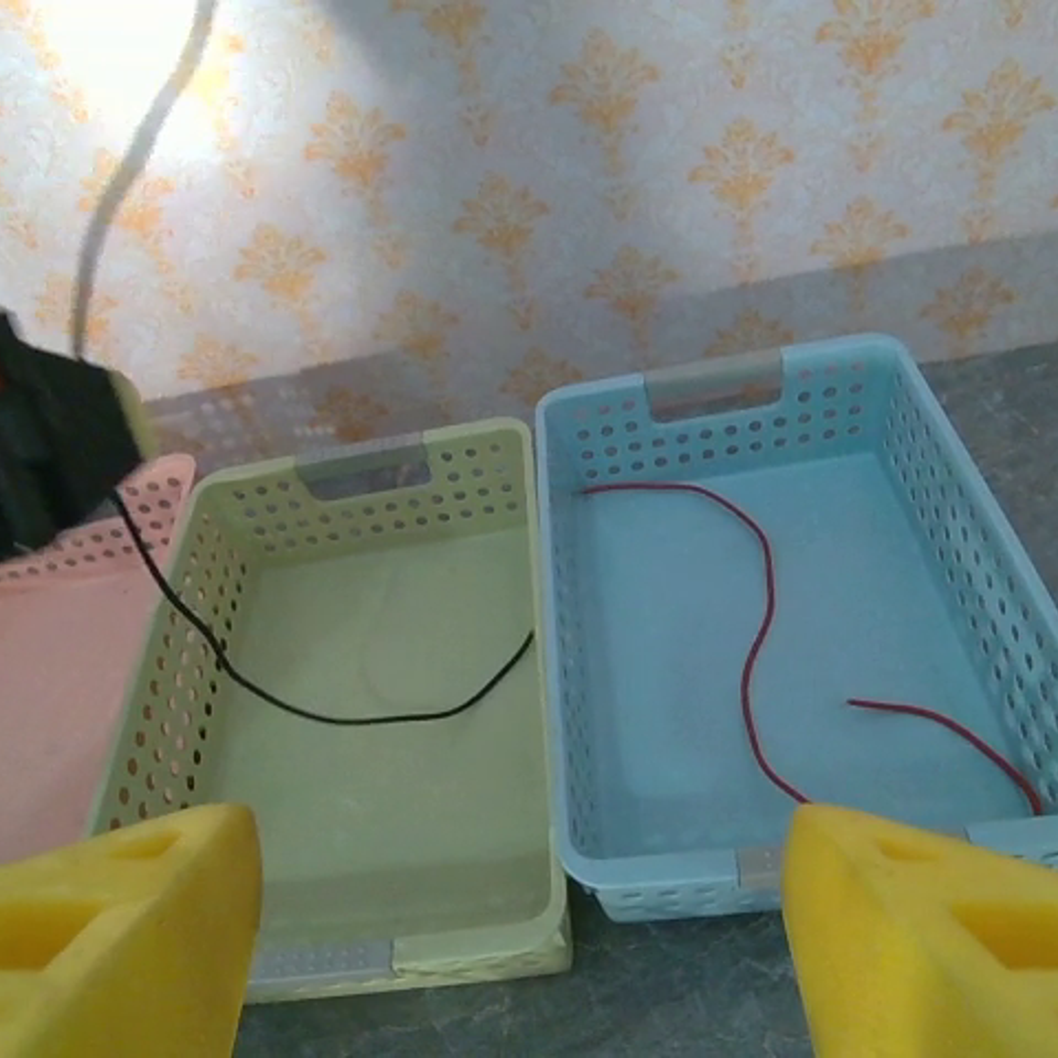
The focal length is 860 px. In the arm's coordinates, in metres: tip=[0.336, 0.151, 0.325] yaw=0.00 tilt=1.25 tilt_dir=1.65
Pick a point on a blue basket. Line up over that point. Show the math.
Blue basket: pixel (911, 594)
Where the gripper would land: below the image
Gap right in the image ≈ 0.140 m
Gap up in the image ≈ 0.256 m
Image right, in the arm's axes = (cos(yaw), sin(yaw)) = (cos(0.00), sin(0.00)) = (1.000, 0.000)
Image up, in the arm's axes = (-sin(yaw), cos(yaw)) = (0.000, 1.000)
Move = gap right × image right + gap up × image up = 0.140 × (1.000, 0.000) + 0.256 × (0.000, 1.000) = (0.140, 0.256) m
New position = tip + move = (0.336, 0.151) + (0.140, 0.256) = (0.476, 0.407) m
Length of the move = √(0.140² + 0.256²) = 0.292 m
Lined up before moving (within 0.02 m)? 0.292 ≥ 0.02, so no
